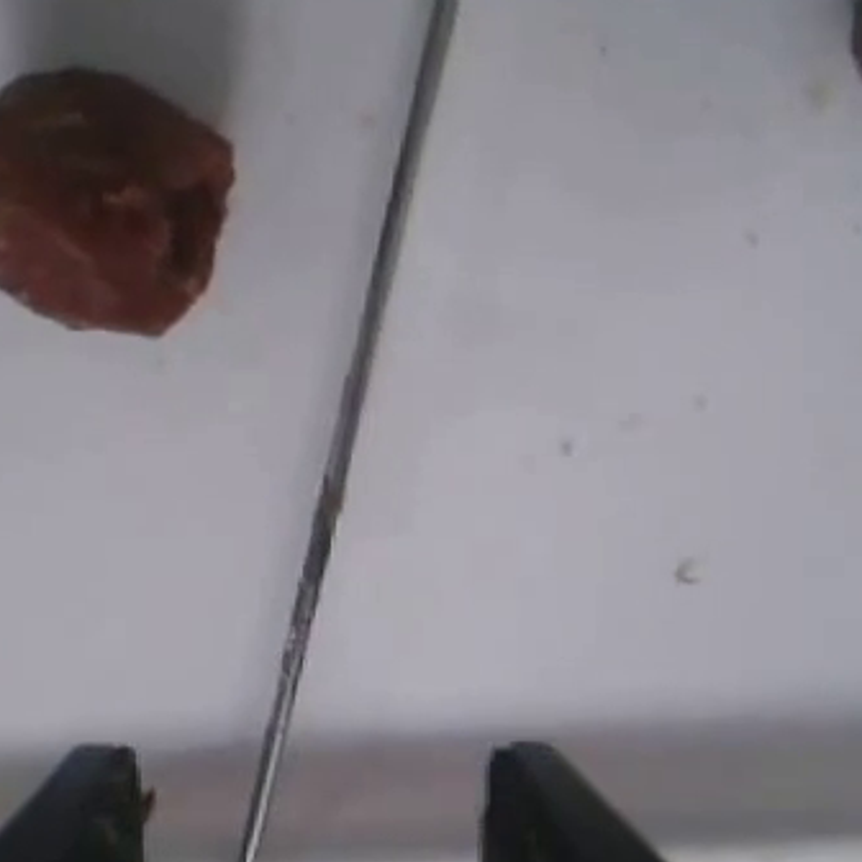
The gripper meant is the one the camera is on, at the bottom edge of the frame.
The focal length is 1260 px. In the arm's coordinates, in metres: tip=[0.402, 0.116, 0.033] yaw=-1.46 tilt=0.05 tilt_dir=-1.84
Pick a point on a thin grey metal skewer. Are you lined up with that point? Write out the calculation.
Thin grey metal skewer: pixel (286, 683)
Spot straight below the gripper: (300, 627)
Offset right in the picture: about -0.002 m
Offset up in the picture: about -0.007 m
Picture right, in the arm's axes = (cos(yaw), sin(yaw)) = (cos(-1.46), sin(-1.46)) = (0.111, -0.994)
Picture up, in the arm's axes = (-sin(yaw), cos(yaw)) = (0.994, 0.111)
Move = offset right * picture right + offset up * picture up = -0.002 * (0.111, -0.994) + (-0.007) * (0.994, 0.111) = (-0.007, 0.001) m
Target = tip + move = (0.402, 0.116) + (-0.007, 0.001) = (0.395, 0.117) m
Distance to move = sqrt((-0.007)^2 + 0.001^2) = 0.007 m
Lined up (within 0.02 m)? 0.007 < 0.02, so yes
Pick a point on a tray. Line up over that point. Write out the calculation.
Tray: pixel (740, 498)
Spot straight below the gripper: (300, 627)
Offset right in the picture: about 0.054 m
Offset up in the picture: about 0.018 m
Picture right, in the arm's axes = (cos(yaw), sin(yaw)) = (cos(-1.46), sin(-1.46)) = (0.111, -0.994)
Picture up, in the arm's axes = (-sin(yaw), cos(yaw)) = (0.994, 0.111)
Move = offset right * picture right + offset up * picture up = 0.054 * (0.111, -0.994) + 0.018 * (0.994, 0.111) = (0.024, -0.052) m
Target = tip + move = (0.402, 0.116) + (0.024, -0.052) = (0.426, 0.064) m
Distance to move = sqrt(0.024^2 + (-0.052)^2) = 0.057 m
Lined up before moving (within 0.02 m)? 0.057 >= 0.02, so no
